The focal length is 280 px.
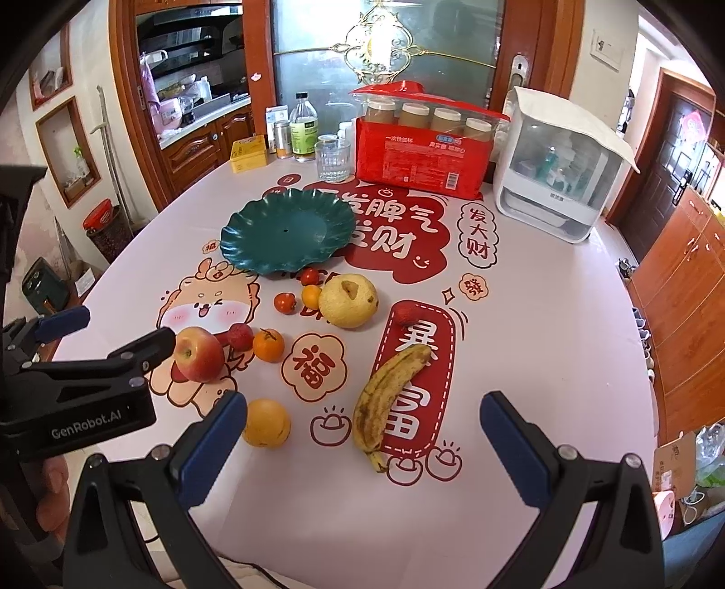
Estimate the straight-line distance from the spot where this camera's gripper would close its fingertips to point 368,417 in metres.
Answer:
0.149

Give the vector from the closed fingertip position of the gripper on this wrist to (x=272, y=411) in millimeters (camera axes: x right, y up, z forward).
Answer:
(-91, -62, 123)

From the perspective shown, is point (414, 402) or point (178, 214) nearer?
point (414, 402)

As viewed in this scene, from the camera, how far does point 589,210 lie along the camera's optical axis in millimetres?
412

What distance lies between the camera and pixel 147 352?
11.0 cm

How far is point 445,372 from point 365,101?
1.733 ft

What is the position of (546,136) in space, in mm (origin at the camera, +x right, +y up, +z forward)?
(364, 349, 378)

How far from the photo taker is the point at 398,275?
1.372 feet

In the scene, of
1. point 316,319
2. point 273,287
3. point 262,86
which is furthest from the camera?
point 262,86

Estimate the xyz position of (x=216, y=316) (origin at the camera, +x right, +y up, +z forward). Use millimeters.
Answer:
(-214, -7, 364)

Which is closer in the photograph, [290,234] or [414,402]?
[414,402]

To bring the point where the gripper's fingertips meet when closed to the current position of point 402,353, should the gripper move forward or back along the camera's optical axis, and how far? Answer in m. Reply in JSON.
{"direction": "forward", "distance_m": 0.179}

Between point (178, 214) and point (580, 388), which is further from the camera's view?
point (178, 214)

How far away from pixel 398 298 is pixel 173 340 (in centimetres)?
30.5

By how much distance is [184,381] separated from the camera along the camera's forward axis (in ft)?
0.993

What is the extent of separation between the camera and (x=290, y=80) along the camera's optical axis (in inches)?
22.56

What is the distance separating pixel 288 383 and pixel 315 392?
34 mm

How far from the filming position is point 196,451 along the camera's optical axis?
0.222 feet

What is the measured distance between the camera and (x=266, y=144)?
709mm

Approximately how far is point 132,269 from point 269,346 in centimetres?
41.0

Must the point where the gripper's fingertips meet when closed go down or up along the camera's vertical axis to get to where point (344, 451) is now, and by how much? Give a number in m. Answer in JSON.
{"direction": "down", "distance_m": 0.112}

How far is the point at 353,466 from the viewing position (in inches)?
10.23

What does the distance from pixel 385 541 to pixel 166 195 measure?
1.592 m

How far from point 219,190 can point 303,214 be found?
0.295 meters

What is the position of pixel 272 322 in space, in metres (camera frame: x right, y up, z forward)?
(-0.124, -0.014, 0.362)

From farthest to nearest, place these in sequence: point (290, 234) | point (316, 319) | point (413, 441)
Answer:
point (290, 234) > point (316, 319) > point (413, 441)

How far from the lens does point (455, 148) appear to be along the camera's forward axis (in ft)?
1.531
